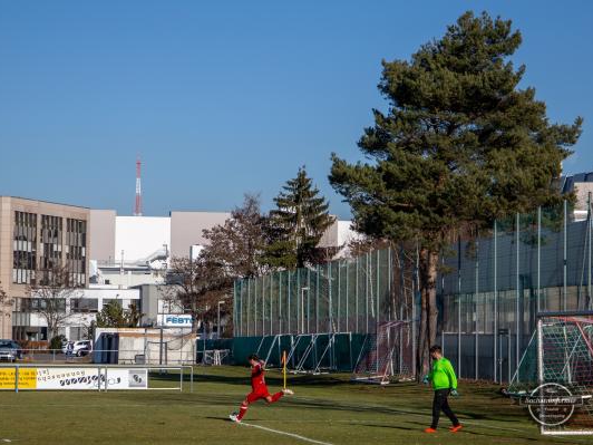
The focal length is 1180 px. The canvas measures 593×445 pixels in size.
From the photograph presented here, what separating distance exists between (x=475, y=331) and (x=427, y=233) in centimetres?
440

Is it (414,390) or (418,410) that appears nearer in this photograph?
(418,410)

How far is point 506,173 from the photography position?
1786 inches

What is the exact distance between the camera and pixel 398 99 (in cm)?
4908

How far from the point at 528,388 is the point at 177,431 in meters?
8.25

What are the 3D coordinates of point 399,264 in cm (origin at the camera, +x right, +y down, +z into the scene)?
(483, 198, 5546)

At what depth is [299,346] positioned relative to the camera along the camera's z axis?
231ft

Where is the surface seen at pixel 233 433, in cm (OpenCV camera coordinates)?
(-121, 405, 2275)

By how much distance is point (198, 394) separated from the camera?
4080 centimetres

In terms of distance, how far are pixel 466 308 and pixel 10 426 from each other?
27.8 meters

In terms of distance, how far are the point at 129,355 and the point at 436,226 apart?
35620 mm

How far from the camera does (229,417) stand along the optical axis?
27.4 meters

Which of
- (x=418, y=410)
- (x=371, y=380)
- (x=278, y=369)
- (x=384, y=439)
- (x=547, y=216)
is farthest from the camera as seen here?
(x=278, y=369)

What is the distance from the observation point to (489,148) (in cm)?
4790

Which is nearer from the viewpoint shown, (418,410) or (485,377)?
(418,410)

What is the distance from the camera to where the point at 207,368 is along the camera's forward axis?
246 feet

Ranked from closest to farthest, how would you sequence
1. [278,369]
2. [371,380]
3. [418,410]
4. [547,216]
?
[418,410], [547,216], [371,380], [278,369]

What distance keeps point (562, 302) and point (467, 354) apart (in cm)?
850

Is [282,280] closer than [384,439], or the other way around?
[384,439]

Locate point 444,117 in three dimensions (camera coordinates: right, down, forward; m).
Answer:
(5.94, -4.21, 47.62)

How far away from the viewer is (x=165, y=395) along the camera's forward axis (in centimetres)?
3948

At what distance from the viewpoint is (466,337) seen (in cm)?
4850

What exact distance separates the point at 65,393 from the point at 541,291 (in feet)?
55.7
